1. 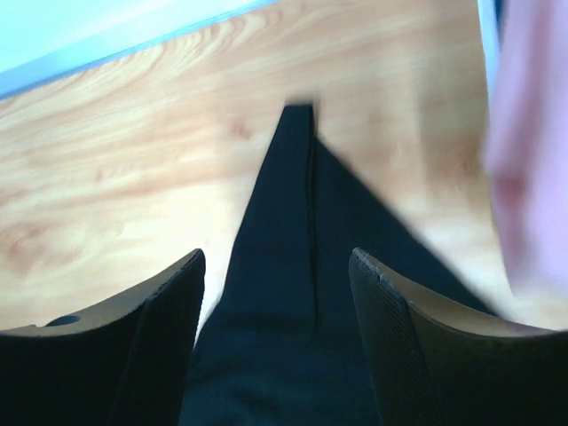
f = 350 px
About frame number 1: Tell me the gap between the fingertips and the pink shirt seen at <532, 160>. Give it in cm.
9.9 cm

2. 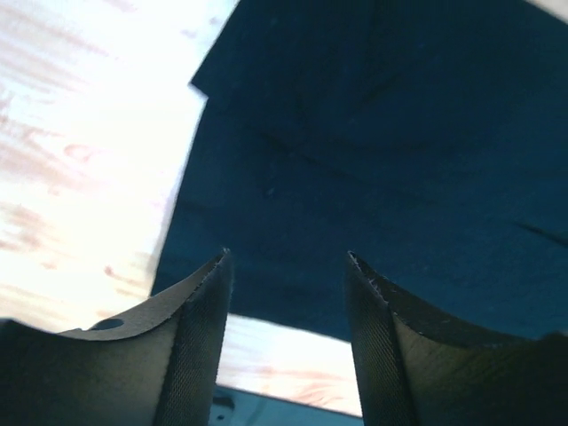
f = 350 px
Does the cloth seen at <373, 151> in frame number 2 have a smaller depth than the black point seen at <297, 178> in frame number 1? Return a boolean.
true

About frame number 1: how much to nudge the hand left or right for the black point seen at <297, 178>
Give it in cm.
1.4 cm right

